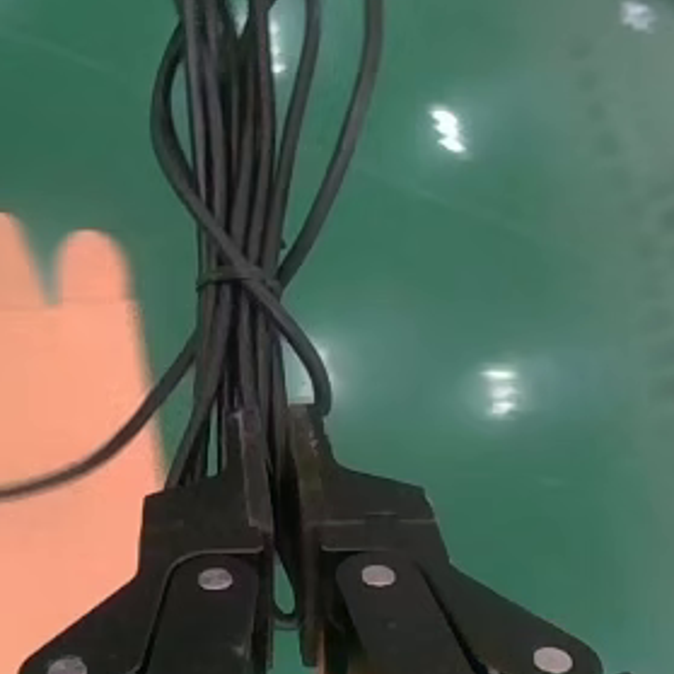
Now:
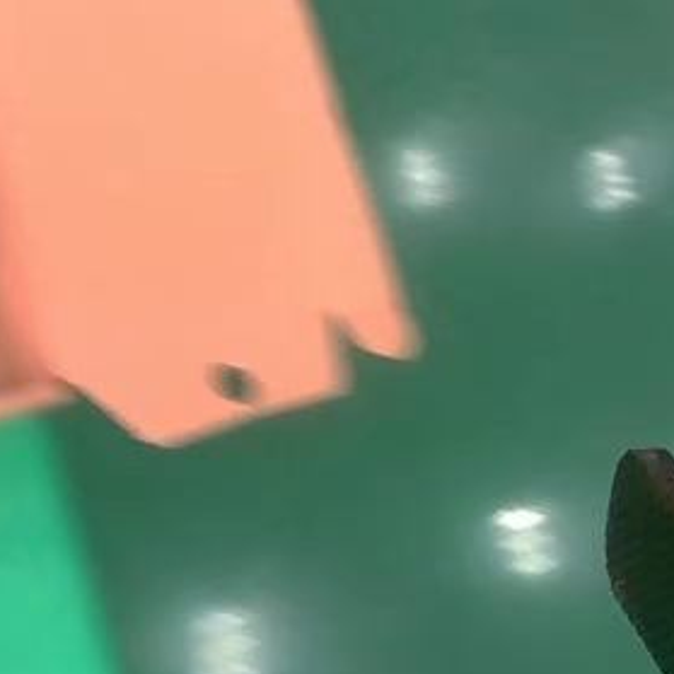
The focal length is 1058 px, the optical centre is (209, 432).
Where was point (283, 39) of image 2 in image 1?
[122, 397]
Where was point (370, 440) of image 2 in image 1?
out of view
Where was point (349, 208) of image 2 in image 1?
hidden
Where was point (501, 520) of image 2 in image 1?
out of view
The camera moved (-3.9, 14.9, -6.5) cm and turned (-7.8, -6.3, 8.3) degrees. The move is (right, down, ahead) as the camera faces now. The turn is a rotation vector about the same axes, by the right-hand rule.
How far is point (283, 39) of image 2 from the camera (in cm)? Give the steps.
In image 1: (122, 397)
Lens distortion: small
Corrected for the turn = (122, 397) rotated by (7.8, 6.3, -8.3) degrees = (223, 257)
Parallax in y = 257 − 39 = 218 px
Pixels from centre = 257 − 432 = -175 px
Depth = (focal length × move down − pixels from centre × move ahead) ÷ parallax = (1058 × 14.9 − (-175) × (-6.5)) ÷ 218 = (15764.2 − 1137.5) ÷ 218 = 14626.7 ÷ 218 = 67.1 cm
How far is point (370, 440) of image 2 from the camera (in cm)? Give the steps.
In image 1: out of view, so can't triangulate
Depth ≈ 69.1 cm
